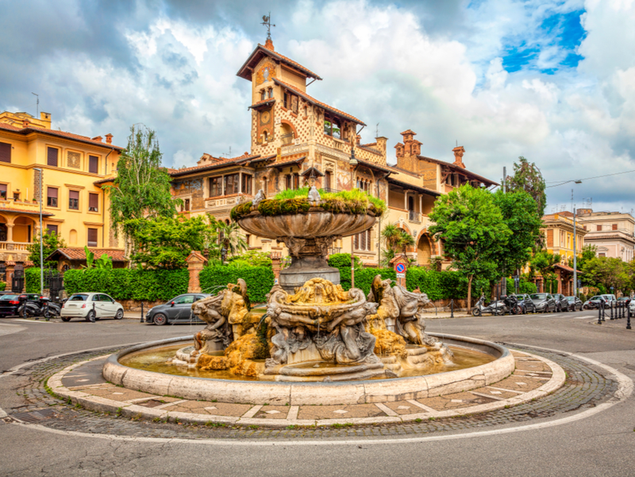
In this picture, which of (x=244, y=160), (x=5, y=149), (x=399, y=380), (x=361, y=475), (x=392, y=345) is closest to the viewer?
(x=361, y=475)

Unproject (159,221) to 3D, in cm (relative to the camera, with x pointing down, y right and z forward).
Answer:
(-108, -994, 3011)

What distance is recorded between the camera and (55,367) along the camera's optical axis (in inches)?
378

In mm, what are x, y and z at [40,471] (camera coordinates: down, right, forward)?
(2052, -2437, 4203)

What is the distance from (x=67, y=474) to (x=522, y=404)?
5.40 metres

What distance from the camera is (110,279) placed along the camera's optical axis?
30.1m

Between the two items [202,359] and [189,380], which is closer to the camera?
[189,380]

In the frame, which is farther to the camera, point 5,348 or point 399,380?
point 5,348

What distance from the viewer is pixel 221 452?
4621 millimetres

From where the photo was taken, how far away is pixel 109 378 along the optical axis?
756 cm

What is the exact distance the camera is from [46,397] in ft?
23.1

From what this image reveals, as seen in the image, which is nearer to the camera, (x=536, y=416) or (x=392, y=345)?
(x=536, y=416)

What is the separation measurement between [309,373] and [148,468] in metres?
3.23

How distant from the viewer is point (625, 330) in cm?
1858

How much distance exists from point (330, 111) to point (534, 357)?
29289mm

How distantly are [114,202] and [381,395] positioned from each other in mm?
31459

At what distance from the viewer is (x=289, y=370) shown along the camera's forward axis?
7293mm

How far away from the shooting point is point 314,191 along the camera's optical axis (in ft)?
28.5

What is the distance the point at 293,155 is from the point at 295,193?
90.0 feet

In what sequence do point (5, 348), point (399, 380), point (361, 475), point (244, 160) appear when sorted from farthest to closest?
point (244, 160), point (5, 348), point (399, 380), point (361, 475)

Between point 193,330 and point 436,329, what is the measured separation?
31.2 feet

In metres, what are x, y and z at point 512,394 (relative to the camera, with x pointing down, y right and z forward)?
(2.20, 2.75, 6.74)

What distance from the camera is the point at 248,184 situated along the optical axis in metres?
38.2
